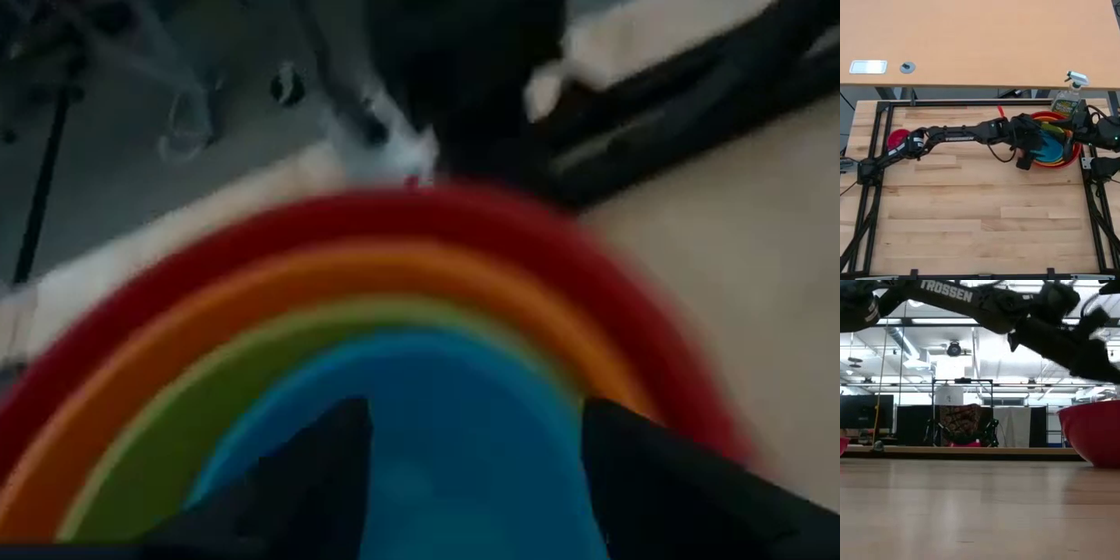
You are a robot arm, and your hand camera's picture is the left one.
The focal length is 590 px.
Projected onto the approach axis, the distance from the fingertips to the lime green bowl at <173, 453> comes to 3.4 inches.
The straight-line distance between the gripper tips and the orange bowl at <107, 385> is 6.4 inches.
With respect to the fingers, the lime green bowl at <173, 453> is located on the left.
